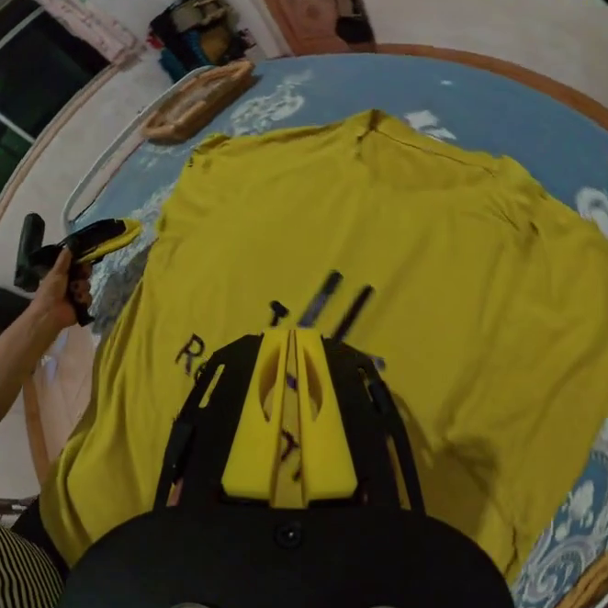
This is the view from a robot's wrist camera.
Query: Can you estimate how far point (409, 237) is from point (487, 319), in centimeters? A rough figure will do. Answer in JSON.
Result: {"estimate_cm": 13}
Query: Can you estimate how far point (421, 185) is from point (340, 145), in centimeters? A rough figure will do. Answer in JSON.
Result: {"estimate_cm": 16}
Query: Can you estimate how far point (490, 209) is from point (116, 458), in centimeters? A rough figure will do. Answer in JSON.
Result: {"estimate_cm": 61}
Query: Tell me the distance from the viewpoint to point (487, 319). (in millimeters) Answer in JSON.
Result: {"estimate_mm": 227}
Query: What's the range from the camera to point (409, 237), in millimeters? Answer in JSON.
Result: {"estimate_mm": 293}
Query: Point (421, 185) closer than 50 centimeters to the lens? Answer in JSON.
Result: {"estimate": true}
